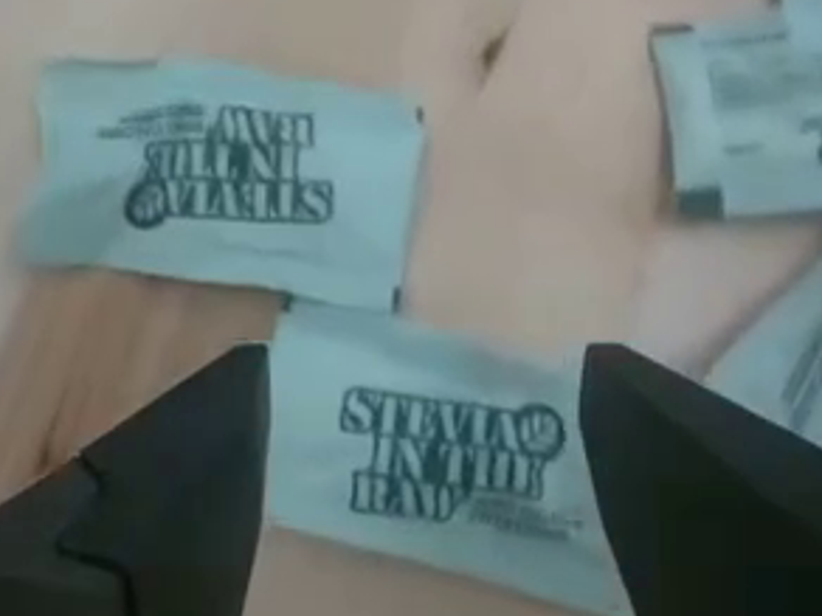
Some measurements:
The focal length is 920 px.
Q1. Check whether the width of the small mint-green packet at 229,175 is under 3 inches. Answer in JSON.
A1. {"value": true}

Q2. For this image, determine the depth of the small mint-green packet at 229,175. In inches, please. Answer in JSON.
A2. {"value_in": 5.6}

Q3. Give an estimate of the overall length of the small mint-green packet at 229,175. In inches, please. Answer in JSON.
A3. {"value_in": 2.3}

